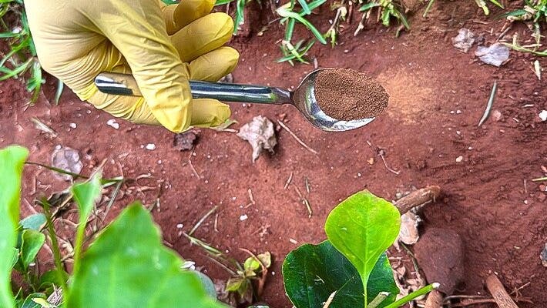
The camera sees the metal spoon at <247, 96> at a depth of 394 millimeters.
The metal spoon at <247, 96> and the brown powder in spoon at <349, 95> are 62 millimeters apart.
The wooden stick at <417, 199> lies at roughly 391 millimeters from the camera.
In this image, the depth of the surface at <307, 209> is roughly 436 millimeters.
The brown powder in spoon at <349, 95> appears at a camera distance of 403 millimeters.
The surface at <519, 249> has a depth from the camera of 391 millimeters.
